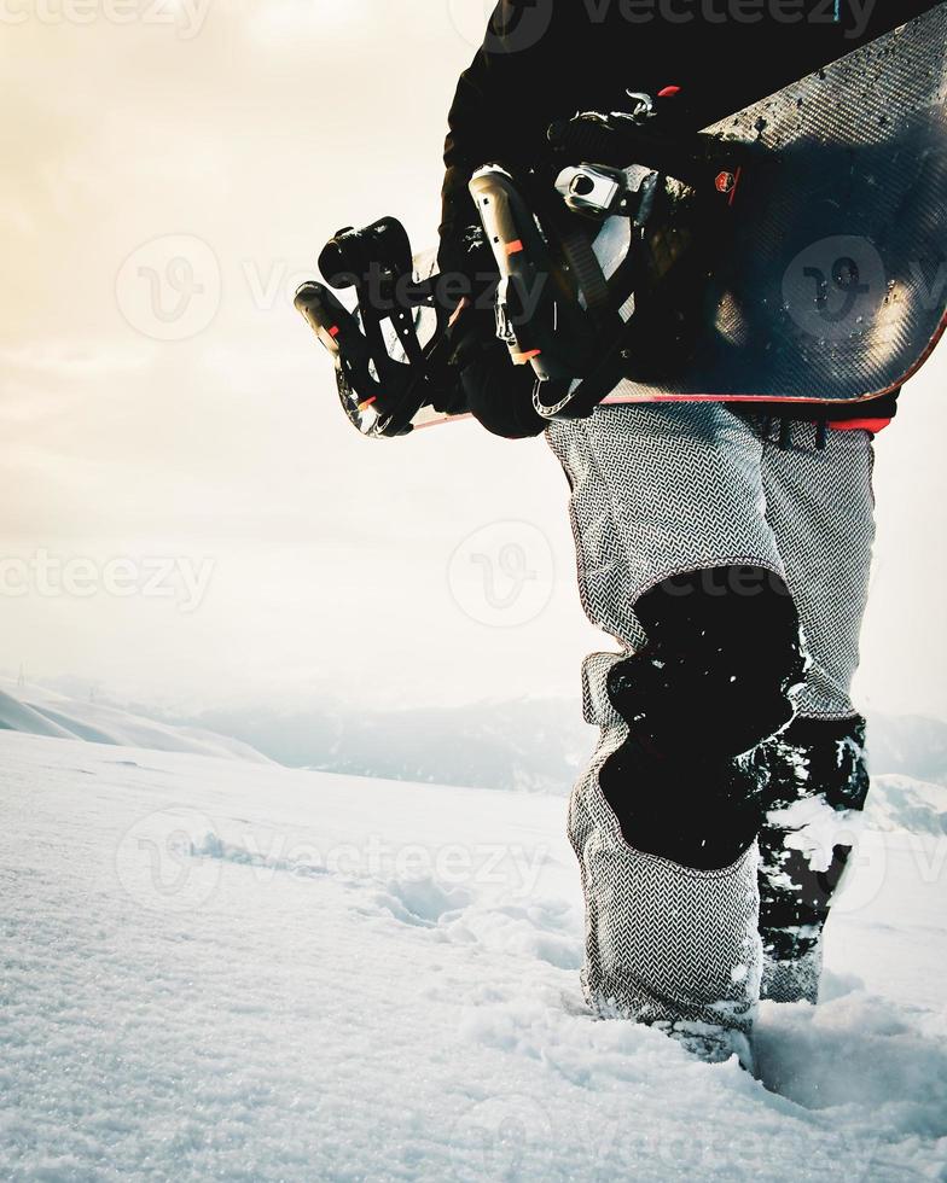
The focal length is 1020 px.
What's the distance to the snowboard binding seen at column 605, row 254 from the camera position? About 1.077 m
